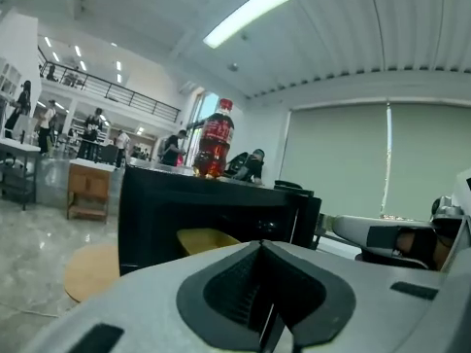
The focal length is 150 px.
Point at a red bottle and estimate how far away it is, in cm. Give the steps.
Position in the image: (218, 130)
Opposite edges: (201, 134), (230, 141)
Apparent size = sqrt((230 - 201)^2 + (141 - 134)^2) = 30 px
Actual size: about 5.6 cm
Distance from the camera = focal length * actual size / apparent size = 150 * 5.6 / 30 = 28.0 cm
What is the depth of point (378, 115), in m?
1.716
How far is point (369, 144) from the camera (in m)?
1.766
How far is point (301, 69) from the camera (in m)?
2.030
